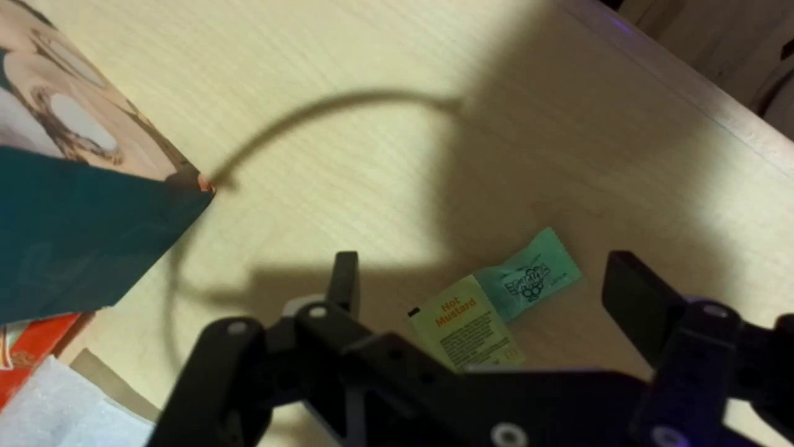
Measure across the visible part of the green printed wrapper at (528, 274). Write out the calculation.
Physical span ≈ 3.1 cm
Edge pixels: (515, 254), (543, 298)
Span in the image = √((543 - 515)² + (298 - 254)²) = 52 px
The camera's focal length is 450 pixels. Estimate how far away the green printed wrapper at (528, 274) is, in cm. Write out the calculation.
Distance from the camera = focal length · physical span / span in the image = 450 · 3.1 / 52 = 26.8 cm
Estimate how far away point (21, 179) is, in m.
0.181
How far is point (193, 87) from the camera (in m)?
0.321
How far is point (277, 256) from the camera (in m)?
0.303
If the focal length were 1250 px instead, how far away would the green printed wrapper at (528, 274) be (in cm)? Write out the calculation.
Distance from the camera = focal length · physical span / span in the image = 1250 · 3.1 / 52 = 74.5 cm
